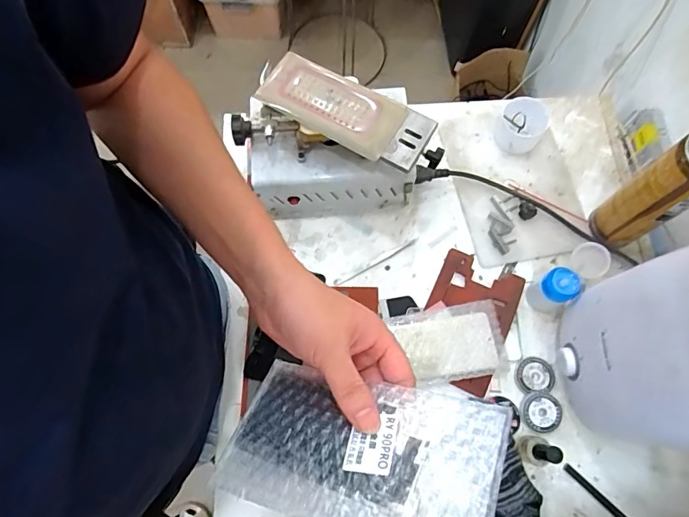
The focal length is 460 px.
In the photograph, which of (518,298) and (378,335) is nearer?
(378,335)

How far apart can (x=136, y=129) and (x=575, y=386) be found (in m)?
0.53

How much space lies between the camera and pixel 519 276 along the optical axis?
2.063 ft

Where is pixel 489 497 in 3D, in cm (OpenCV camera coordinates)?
(7.9, 13.1, 25.2)

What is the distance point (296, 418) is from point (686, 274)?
1.103ft

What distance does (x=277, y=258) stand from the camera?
32.7cm

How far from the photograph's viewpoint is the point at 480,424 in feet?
0.93

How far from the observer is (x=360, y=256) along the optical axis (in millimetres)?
638

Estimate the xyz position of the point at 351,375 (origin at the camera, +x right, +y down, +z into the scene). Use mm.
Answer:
(4, 77, 304)

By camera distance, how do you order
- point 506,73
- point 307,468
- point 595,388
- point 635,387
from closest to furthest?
point 307,468 → point 635,387 → point 595,388 → point 506,73

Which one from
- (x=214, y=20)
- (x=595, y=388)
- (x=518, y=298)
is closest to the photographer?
(x=595, y=388)

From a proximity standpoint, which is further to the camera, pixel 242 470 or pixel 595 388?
pixel 595 388

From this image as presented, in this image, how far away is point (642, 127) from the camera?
0.65 m

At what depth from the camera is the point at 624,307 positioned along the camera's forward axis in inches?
17.78

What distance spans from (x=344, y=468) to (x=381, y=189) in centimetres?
40.5

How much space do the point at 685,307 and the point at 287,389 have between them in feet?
1.07

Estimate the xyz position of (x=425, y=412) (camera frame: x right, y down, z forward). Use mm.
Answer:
(53, 101, 302)

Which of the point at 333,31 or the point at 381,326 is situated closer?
the point at 381,326

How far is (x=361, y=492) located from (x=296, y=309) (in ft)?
0.39

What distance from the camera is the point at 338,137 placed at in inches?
20.81

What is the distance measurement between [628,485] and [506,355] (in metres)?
0.20

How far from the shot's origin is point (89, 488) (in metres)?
0.28

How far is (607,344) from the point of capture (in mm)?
467
